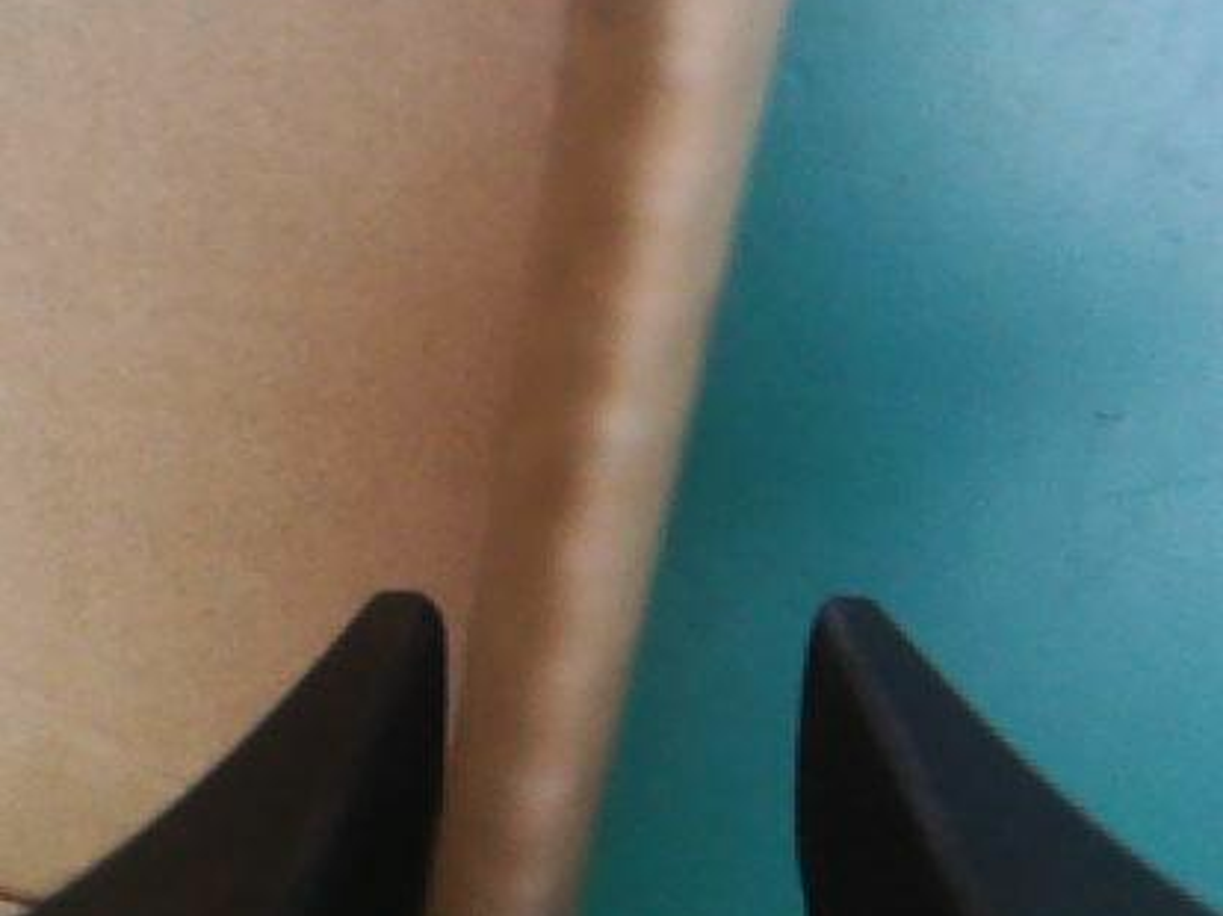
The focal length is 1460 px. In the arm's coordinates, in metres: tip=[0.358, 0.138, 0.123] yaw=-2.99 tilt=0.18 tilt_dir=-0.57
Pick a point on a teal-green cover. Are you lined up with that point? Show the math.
Teal-green cover: pixel (1132, 356)
Where the gripper would land: (666, 535)
Error right in the picture ~ 0.046 m
Error up in the picture ~ 0.023 m
Picture right, in the arm's axes = (cos(yaw), sin(yaw)) = (cos(-2.99), sin(-2.99)) = (-0.989, -0.151)
Picture up, in the arm's axes = (-sin(yaw), cos(yaw)) = (0.151, -0.989)
Move = error right * picture right + error up * picture up = 0.046 * (-0.989, -0.151) + 0.023 * (0.151, -0.989) = (-0.042, -0.030) m
Target = tip + move = (0.358, 0.138) + (-0.042, -0.030) = (0.316, 0.108) m
Length of the move = sqrt((-0.042)**2 + (-0.030)**2) = 0.052 m
Lined up (within 0.02 m)? 0.052 >= 0.02, so no
